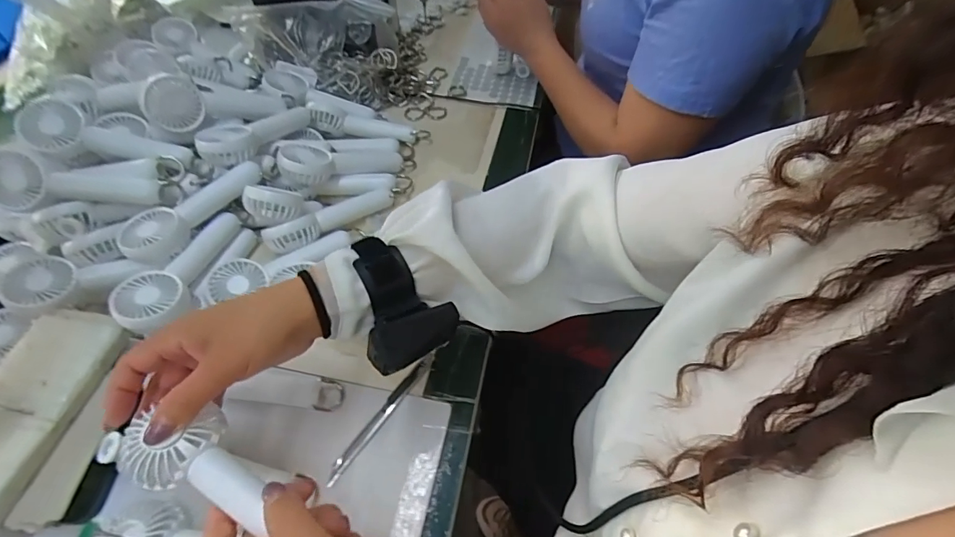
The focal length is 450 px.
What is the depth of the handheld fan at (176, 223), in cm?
46.3
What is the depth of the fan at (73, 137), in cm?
46.1
